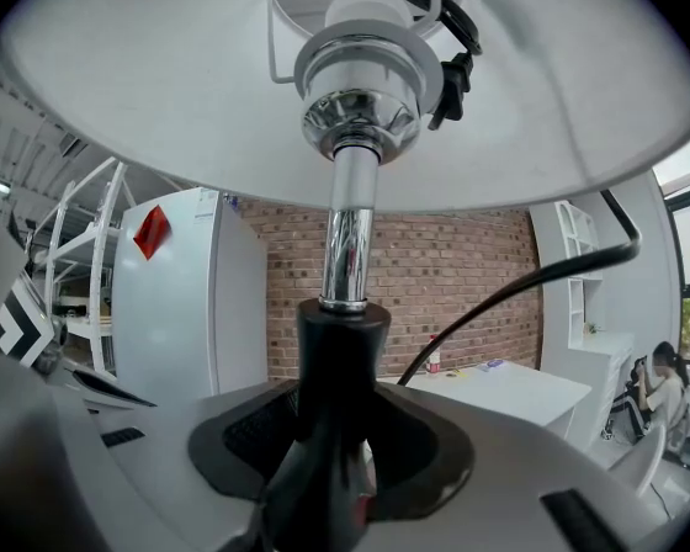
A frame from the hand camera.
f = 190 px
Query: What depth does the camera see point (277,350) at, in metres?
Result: 1.000
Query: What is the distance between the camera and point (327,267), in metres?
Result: 0.079
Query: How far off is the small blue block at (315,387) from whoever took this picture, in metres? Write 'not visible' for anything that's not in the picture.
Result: not visible
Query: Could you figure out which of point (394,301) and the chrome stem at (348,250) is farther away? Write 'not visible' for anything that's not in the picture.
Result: point (394,301)
